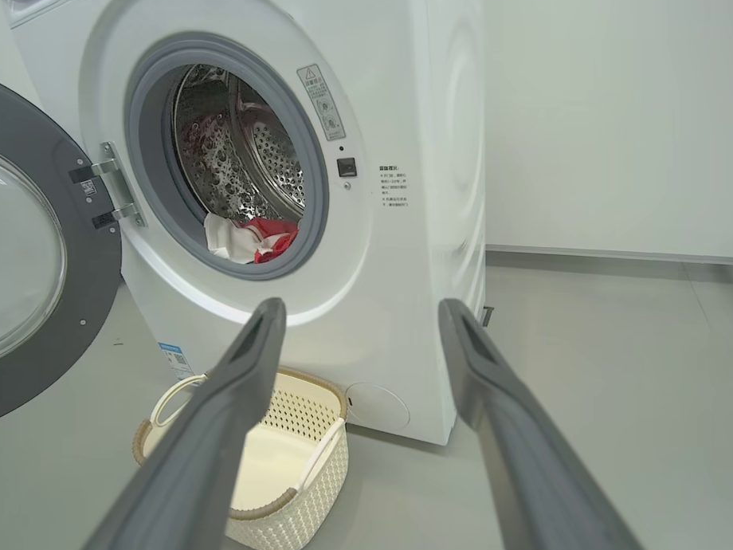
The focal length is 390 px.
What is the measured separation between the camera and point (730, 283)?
0.968m

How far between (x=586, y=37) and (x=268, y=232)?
28.50 inches

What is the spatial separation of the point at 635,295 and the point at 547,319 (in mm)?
237

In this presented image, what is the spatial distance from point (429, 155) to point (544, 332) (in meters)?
0.617

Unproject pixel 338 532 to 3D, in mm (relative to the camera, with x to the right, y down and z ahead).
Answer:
(-41, 370, 543)

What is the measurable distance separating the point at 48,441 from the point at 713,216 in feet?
4.915

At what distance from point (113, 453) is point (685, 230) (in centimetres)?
130.3

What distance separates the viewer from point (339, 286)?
21.75 inches

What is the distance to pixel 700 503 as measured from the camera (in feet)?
1.721

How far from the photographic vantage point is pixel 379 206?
458 millimetres

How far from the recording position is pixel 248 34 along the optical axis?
1.414 ft

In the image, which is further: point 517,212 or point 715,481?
point 517,212

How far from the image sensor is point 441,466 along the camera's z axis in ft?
2.035

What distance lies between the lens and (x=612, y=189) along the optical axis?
93.2 centimetres

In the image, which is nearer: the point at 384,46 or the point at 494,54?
the point at 384,46

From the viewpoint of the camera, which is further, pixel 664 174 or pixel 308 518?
pixel 664 174

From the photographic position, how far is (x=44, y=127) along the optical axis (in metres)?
0.509

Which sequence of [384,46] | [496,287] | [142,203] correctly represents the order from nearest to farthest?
[384,46] < [142,203] < [496,287]

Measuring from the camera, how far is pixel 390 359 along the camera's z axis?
57.0 centimetres

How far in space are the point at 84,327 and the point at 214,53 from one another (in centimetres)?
42.7

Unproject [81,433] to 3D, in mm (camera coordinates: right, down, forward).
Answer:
(-595, 328, 766)

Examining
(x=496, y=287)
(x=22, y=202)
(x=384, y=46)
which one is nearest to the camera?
(x=384, y=46)

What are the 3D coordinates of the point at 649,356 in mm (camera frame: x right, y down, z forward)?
(555, 160, 786)
